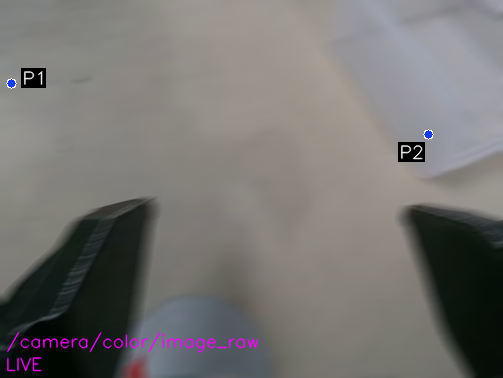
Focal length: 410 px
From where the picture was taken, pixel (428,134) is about 185 mm away.
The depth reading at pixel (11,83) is 179 mm.
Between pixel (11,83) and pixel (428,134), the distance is 189 mm.
